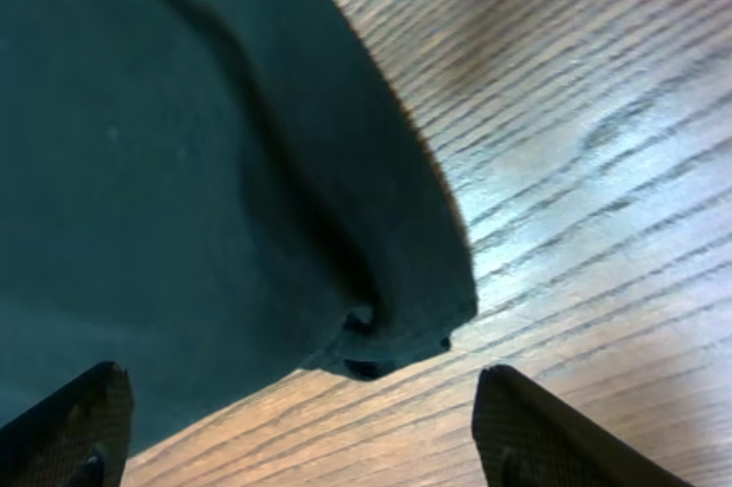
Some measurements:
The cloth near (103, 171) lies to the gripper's left.
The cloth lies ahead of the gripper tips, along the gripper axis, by 73mm.
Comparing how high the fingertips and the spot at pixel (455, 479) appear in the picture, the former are higher.
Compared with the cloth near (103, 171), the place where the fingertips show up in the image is lower.
